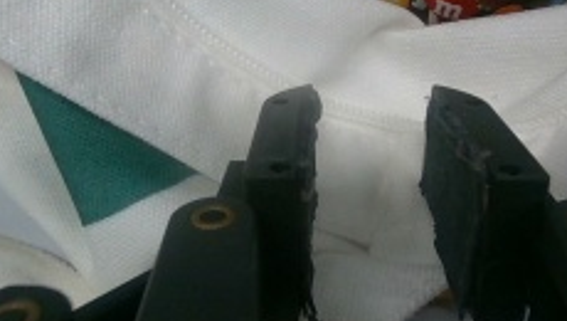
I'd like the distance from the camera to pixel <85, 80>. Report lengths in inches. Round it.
4 inches
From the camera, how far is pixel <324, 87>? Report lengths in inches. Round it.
5 inches
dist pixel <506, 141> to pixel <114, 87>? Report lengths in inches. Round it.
3 inches
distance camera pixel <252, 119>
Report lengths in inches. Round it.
4 inches
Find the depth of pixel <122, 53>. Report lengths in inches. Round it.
4 inches
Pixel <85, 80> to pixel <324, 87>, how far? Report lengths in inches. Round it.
2 inches
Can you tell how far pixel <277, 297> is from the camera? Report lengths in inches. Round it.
3 inches
